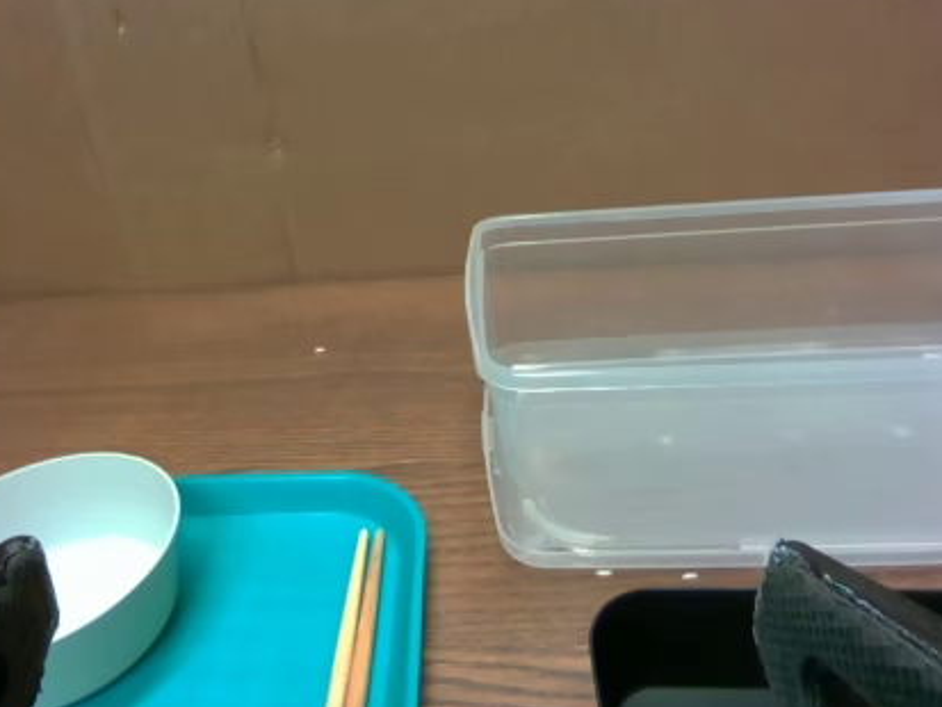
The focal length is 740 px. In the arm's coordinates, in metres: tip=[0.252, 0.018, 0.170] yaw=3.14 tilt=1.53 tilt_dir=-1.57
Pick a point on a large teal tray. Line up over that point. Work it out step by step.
Large teal tray: pixel (238, 660)
Where the gripper would land: below the image
Gap right in the image: about -0.086 m
Gap up in the image: about 0.137 m
Image right, in the arm's axes = (cos(yaw), sin(yaw)) = (cos(3.14), sin(3.14)) = (-1.000, 0.002)
Image up, in the arm's axes = (-sin(yaw), cos(yaw)) = (-0.002, -1.000)
Move = gap right * image right + gap up * image up = -0.086 * (-1.000, 0.002) + 0.137 * (-0.002, -1.000) = (0.086, -0.137) m
Goal = tip + move = (0.252, 0.018) + (0.086, -0.137) = (0.338, -0.119) m
Length of the move = sqrt(0.086^2 + (-0.137)^2) = 0.162 m
Lined up already (within 0.02 m)? 0.162 >= 0.02, so no
